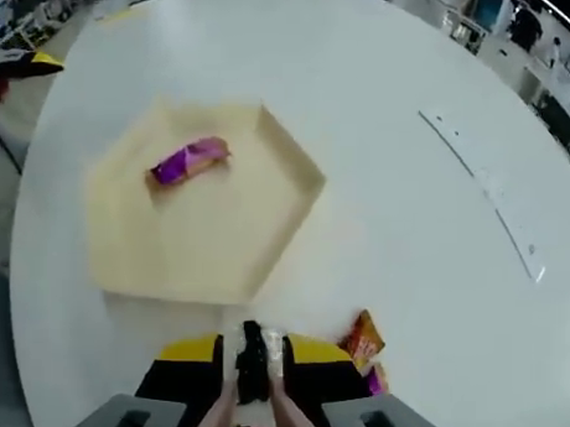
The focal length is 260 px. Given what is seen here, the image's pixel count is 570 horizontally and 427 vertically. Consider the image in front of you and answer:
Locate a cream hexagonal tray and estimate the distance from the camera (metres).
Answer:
(289,211), 0.226 metres

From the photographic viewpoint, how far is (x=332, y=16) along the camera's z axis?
1.764 feet

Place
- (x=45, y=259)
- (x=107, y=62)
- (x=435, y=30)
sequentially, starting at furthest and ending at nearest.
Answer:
(x=435, y=30)
(x=107, y=62)
(x=45, y=259)

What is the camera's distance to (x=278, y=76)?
1.139 feet

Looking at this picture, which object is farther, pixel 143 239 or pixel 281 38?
pixel 281 38

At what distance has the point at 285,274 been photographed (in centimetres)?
20.5

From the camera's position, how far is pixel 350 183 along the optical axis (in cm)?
25.6

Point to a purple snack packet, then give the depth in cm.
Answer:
(191, 160), 22.7 cm

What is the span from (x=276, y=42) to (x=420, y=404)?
55.2cm

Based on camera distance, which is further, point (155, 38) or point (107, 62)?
point (155, 38)

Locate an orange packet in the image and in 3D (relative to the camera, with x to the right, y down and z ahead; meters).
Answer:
[363, 340], at (0.061, 0.094, 0.174)

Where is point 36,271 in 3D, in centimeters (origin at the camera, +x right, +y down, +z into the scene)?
(-25.5, 5.9, 17.6)

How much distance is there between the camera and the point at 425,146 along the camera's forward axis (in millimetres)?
299

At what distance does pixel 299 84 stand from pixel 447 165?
22.7cm

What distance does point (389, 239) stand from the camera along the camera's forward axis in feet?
0.75

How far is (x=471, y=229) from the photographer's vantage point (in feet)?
0.80

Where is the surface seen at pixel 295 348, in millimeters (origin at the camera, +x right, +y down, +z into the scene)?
(5, 53, 93)

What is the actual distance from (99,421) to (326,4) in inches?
36.46

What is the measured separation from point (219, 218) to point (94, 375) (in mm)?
179

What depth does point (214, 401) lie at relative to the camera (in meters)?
0.06
